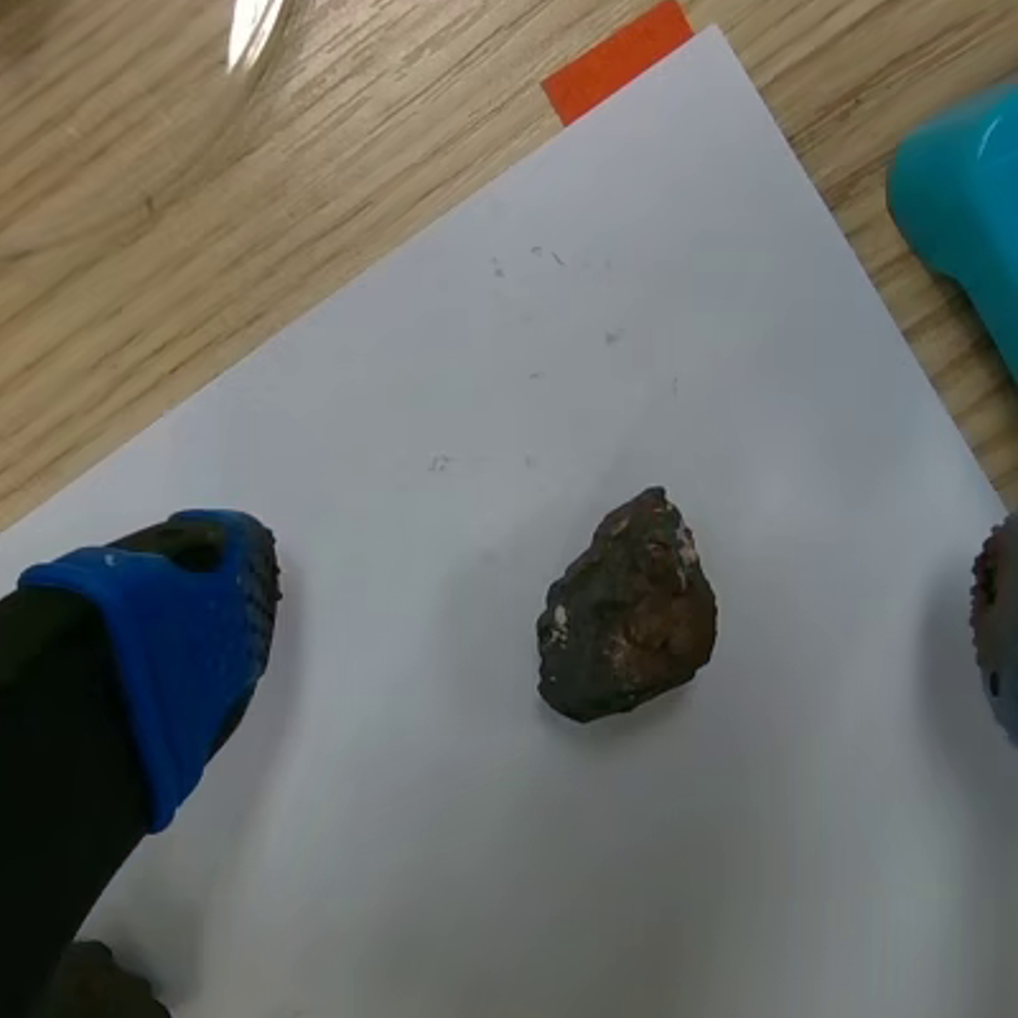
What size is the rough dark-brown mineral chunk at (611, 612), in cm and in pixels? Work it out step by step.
Actual span ≈ 2.1 cm
Edges: (541, 648), (700, 569)
Span in the image = √((700 - 541)² + (648 - 569)²) = 178 px
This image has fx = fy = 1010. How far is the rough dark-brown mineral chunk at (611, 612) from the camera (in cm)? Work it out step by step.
Distance from the camera = focal length × actual span / span in the image = 1010 × 2.1 / 178 = 11.9 cm
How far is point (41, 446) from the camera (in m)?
0.123
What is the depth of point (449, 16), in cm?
11.8
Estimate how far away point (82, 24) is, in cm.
11.6
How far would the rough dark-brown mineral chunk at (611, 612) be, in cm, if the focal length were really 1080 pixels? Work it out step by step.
Distance from the camera = focal length × actual span / span in the image = 1080 × 2.1 / 178 = 12.7 cm
